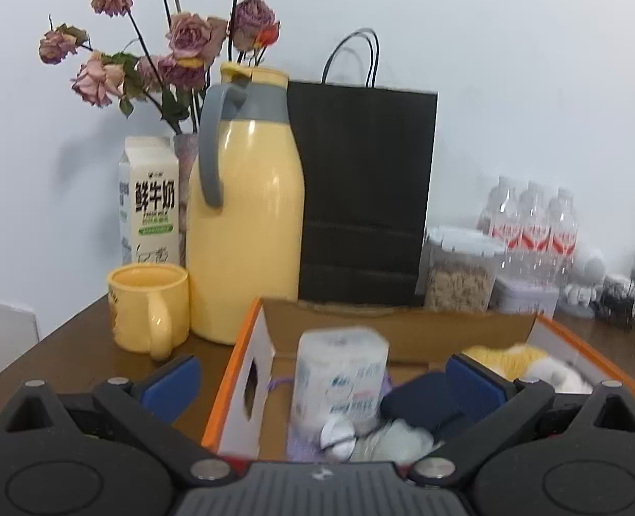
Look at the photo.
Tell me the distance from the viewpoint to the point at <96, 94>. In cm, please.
39.4 cm
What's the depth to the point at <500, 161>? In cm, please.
61.3 cm
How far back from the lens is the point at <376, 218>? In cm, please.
53.5 cm
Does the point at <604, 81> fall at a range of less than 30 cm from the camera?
No
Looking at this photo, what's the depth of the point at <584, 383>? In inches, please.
10.2 in
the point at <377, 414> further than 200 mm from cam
Yes
